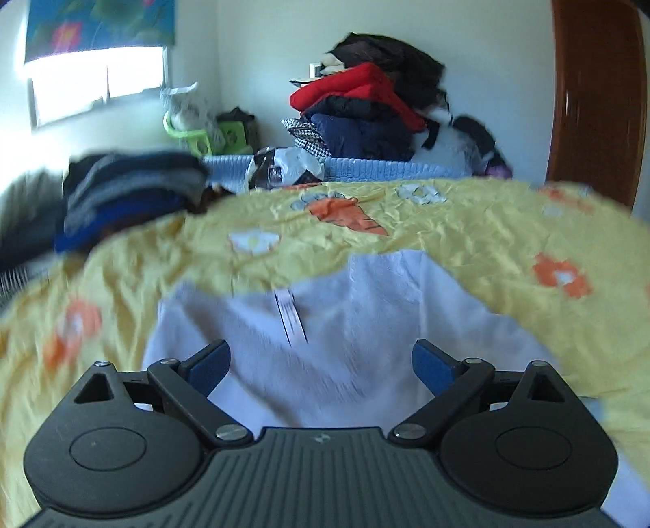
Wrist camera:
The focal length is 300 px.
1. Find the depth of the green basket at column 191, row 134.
157.4cm
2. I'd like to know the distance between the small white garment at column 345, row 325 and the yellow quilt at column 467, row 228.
27.5cm
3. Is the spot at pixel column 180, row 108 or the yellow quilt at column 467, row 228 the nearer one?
the yellow quilt at column 467, row 228
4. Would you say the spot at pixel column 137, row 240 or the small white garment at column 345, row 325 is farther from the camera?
the spot at pixel column 137, row 240
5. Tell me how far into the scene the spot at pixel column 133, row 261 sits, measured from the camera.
29.8cm
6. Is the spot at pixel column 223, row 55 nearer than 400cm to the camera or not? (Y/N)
Y
